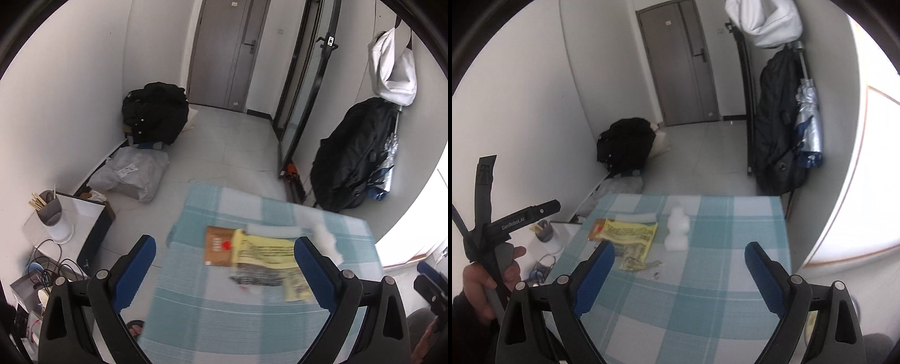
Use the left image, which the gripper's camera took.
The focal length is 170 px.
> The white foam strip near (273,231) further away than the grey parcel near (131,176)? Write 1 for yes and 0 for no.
0
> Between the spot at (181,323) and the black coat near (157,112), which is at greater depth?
The farther one is the black coat near (157,112).
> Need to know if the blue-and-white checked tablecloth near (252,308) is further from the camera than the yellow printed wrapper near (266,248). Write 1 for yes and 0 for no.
0
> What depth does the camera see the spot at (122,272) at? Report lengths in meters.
Roughly 0.066 meters.
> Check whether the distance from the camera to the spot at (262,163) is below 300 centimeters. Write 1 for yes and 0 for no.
1
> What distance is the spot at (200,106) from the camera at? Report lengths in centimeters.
Around 215.9 centimeters.
